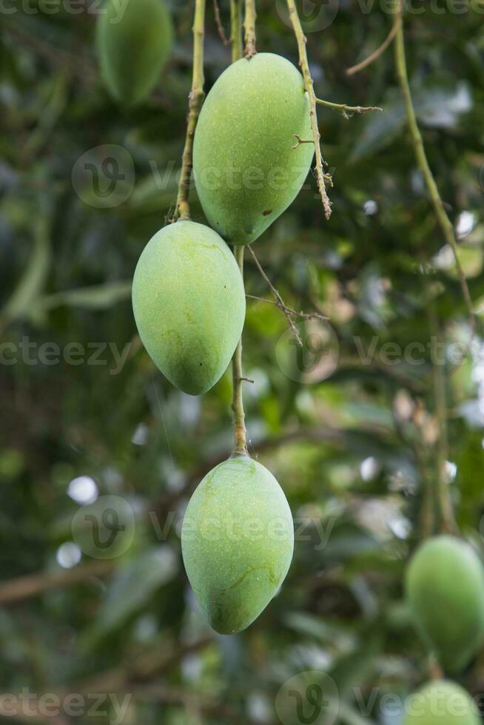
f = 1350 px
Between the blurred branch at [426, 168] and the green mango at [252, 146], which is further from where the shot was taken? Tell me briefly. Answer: That would be the blurred branch.
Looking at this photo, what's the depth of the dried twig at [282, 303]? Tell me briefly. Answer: Estimated at 773mm.
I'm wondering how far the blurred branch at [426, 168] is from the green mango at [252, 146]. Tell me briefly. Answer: Around 254mm.
